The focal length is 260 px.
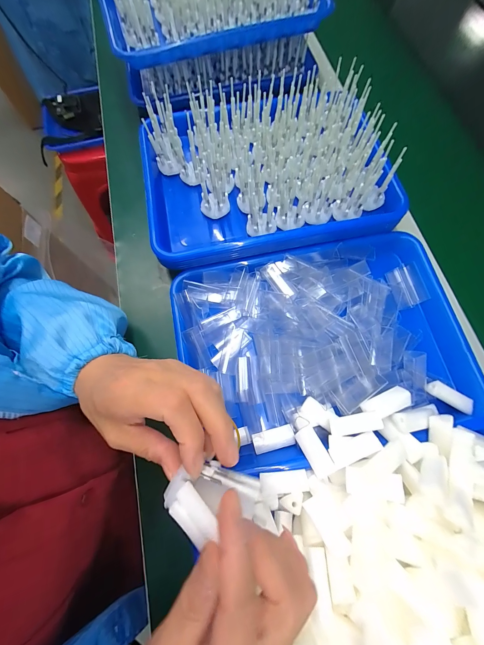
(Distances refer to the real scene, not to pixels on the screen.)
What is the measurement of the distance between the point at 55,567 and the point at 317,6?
70.2 centimetres

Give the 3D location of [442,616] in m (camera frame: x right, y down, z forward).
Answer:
(0.147, 0.216, 0.189)

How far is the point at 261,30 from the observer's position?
0.381m

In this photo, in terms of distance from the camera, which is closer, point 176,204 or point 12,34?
point 176,204

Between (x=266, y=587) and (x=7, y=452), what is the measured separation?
0.576 feet

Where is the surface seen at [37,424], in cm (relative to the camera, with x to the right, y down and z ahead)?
(-15.1, 7.5, 19.2)

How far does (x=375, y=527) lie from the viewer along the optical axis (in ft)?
0.716

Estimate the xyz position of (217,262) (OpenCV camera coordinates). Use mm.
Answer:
(-32, -77, 337)

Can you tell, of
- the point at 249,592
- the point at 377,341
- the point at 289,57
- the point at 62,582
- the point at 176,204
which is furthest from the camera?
the point at 289,57

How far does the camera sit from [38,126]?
54.19 inches

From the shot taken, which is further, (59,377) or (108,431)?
(59,377)

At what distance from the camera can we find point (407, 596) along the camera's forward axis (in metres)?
0.199

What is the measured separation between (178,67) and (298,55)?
0.204 meters

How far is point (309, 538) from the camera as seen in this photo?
0.739 ft

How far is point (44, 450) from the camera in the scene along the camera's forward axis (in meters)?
0.188

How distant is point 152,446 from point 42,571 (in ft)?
0.334

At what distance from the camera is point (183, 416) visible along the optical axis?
0.152 meters

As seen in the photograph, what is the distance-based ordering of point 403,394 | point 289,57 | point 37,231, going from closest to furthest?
point 403,394, point 289,57, point 37,231

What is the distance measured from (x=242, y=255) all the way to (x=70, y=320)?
20.3 cm

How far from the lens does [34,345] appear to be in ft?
0.709

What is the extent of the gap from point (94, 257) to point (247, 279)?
771 millimetres

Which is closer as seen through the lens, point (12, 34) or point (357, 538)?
point (357, 538)

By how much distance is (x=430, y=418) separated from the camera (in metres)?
0.255
